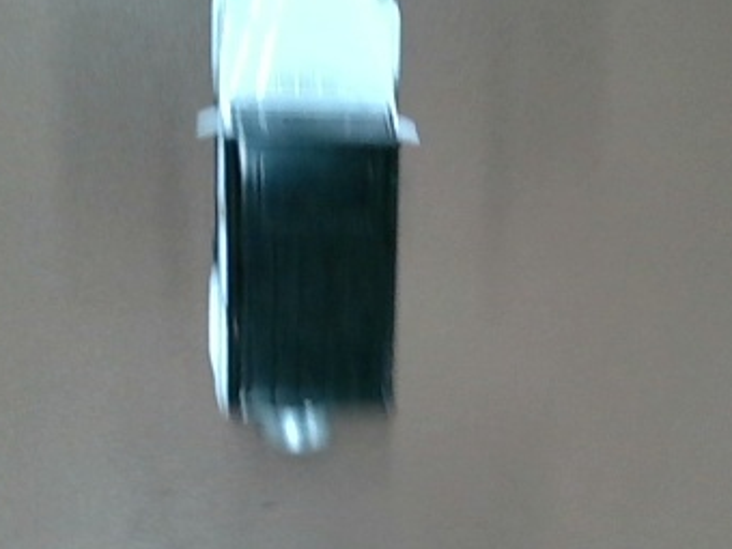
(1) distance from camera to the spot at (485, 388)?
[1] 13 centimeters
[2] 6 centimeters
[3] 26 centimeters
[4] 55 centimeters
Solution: 3
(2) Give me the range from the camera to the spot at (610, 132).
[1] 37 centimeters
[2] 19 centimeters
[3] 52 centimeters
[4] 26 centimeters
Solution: 4
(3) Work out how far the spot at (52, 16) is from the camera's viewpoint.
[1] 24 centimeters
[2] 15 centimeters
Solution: 1
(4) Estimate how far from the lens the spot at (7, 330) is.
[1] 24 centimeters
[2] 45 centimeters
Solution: 1
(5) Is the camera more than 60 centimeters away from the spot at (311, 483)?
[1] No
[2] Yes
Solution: 1
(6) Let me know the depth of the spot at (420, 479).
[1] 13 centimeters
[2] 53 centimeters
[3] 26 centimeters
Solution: 3
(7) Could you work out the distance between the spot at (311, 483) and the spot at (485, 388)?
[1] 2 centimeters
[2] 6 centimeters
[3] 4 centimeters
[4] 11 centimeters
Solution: 2
